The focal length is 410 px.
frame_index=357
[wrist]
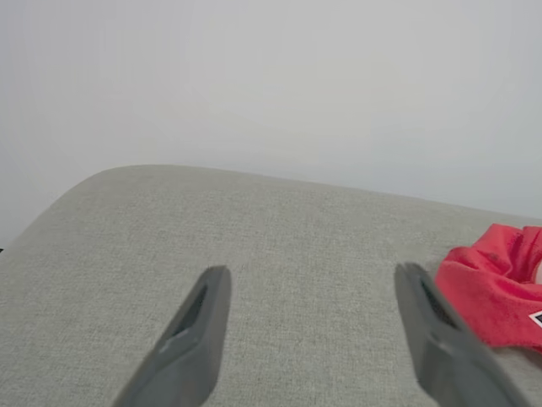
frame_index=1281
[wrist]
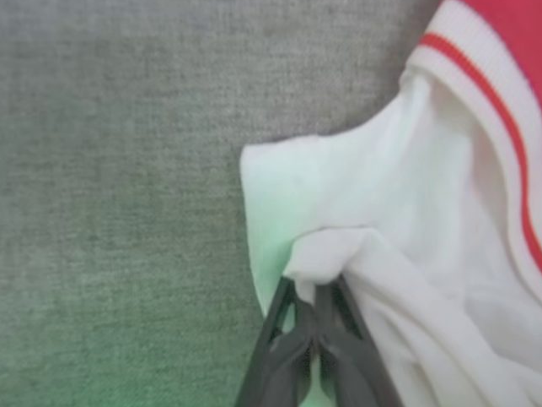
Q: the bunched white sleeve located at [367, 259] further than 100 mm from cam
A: no
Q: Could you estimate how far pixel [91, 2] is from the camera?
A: 103 mm
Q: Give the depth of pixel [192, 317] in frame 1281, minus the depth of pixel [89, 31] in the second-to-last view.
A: -461 mm
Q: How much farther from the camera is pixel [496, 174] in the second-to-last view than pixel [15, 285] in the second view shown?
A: 480 mm
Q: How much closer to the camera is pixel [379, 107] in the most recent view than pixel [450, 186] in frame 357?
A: 495 mm
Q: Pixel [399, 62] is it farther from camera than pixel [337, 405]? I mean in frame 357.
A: yes
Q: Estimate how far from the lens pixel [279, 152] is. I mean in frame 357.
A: 607 mm
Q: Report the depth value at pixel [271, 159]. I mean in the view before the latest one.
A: 615 mm
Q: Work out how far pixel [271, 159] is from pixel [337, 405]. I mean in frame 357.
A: 421 mm
